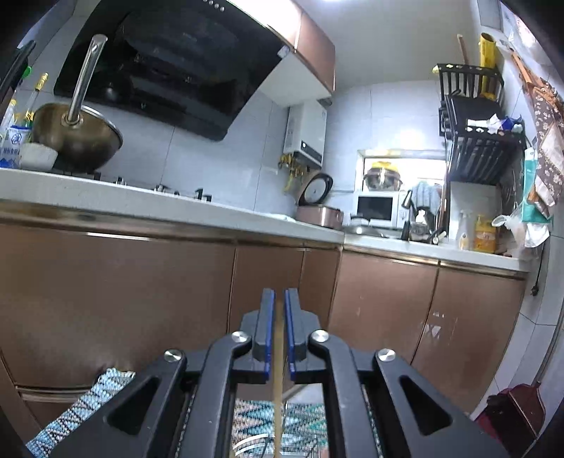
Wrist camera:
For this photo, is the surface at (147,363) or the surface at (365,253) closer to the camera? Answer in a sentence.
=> The surface at (147,363) is closer.
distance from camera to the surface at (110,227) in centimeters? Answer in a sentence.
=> The surface at (110,227) sits about 26.7 centimeters away.
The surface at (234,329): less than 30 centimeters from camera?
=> No.
